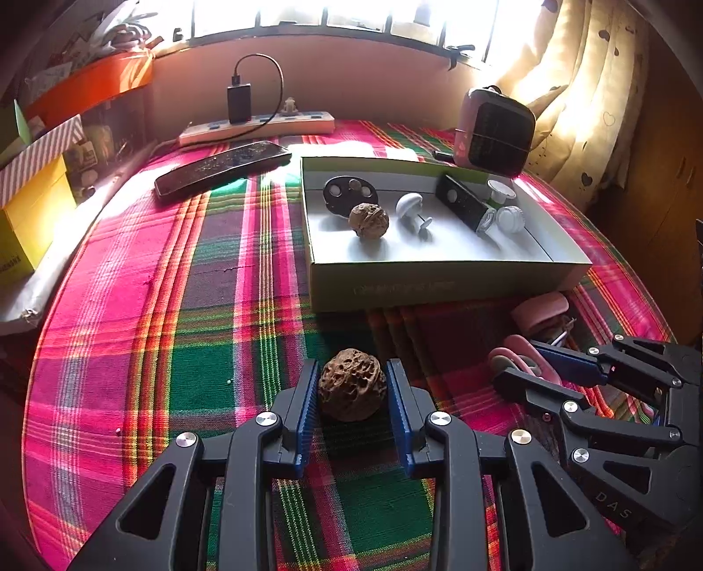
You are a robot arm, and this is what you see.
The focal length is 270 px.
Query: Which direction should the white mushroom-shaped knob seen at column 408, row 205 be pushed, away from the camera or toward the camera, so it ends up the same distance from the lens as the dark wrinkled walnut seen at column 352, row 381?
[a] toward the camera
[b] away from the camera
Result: [a]
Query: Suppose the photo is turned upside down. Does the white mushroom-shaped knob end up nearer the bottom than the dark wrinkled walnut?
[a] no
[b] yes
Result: [b]
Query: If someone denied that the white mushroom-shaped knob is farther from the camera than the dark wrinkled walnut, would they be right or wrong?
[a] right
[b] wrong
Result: [b]
